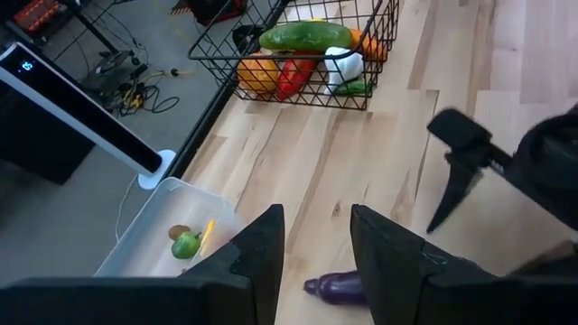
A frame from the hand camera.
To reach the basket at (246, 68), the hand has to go left.
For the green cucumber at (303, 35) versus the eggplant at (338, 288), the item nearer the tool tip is the eggplant.
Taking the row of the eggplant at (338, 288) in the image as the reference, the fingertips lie above it.
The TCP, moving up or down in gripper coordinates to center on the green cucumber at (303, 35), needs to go 0.091 m up.
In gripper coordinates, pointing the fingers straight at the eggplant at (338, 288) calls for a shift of 0.035 m right and 0.155 m down.
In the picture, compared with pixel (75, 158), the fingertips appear lower.
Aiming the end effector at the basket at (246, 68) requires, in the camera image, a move up.
